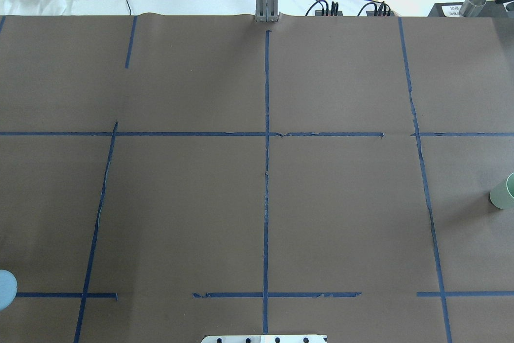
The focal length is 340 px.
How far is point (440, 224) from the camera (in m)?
0.82
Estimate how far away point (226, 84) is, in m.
0.95
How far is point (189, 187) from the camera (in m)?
0.85
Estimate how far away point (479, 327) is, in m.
0.73
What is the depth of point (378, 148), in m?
0.89
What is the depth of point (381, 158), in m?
0.88
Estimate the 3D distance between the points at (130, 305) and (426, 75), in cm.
97.1
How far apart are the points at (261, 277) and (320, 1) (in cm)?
90.2
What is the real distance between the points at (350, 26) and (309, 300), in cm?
79.1
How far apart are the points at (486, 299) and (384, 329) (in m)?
0.24
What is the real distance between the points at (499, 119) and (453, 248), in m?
0.40
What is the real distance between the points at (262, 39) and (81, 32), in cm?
54.3
